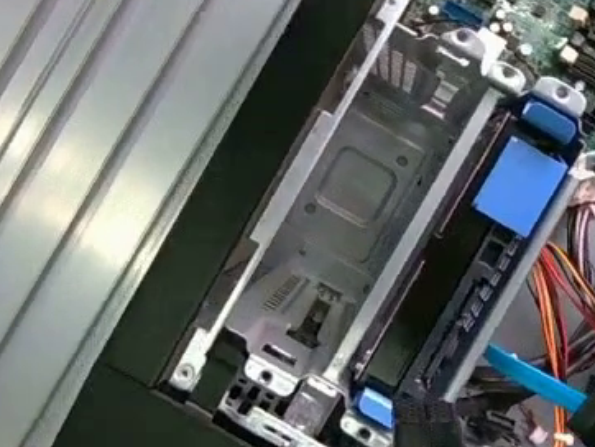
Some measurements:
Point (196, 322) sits 20.5 cm from the camera.
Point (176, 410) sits 20.2 cm from the camera.
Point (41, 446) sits 40.3 cm from the camera.
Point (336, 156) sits 36.1 cm from the camera.
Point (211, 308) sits 20.4 cm from the camera.
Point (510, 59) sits 32.8 cm from the camera.
